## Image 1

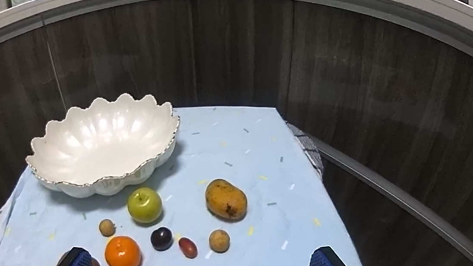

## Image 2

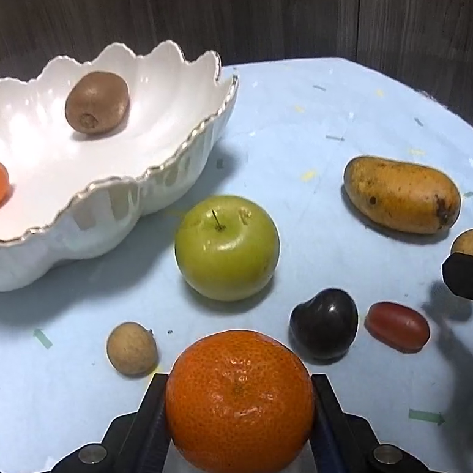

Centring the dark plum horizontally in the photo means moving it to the left.
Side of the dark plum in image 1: left.
